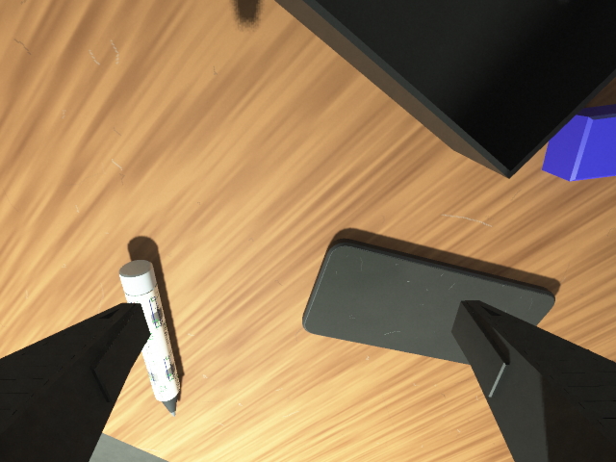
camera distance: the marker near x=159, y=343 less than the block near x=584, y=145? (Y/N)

N

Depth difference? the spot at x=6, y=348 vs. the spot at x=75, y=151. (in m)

Roughly 0.067 m

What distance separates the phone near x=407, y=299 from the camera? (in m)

Roughly 0.196 m

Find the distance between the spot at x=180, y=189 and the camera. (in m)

Roughly 0.167 m

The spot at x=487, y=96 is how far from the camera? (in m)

Roughly 0.144 m

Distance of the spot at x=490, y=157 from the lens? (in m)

Roughly 0.111 m

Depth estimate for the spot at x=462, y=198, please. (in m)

Roughly 0.172 m

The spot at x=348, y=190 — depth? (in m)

Roughly 0.168 m

